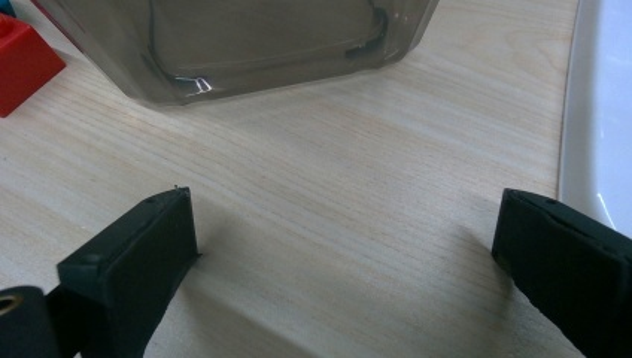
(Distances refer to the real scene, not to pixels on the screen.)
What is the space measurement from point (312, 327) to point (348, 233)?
0.03 meters

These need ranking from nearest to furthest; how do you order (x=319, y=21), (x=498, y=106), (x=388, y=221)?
(x=388, y=221)
(x=498, y=106)
(x=319, y=21)

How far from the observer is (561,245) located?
0.07m

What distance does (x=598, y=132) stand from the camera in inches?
4.42

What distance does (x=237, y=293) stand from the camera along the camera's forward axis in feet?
0.30

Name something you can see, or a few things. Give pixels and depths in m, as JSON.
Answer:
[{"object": "red brick", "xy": [18, 63], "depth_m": 0.118}, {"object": "container", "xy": [246, 38], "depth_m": 0.142}]

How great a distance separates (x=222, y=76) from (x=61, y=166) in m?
0.07

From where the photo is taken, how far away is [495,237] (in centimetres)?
9.7

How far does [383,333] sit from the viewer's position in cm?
8.8

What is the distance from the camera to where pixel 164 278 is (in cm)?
7.1

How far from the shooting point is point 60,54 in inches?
5.44

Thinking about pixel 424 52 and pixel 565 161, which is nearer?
pixel 565 161

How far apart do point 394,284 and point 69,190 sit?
0.11 metres

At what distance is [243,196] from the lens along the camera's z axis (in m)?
0.11

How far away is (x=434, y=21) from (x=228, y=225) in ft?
0.42

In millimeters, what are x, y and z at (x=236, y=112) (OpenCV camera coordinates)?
(-30, -25, 124)

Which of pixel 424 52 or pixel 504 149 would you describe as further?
pixel 424 52

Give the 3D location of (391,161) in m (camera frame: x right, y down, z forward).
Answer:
(0.027, -0.006, 0.113)
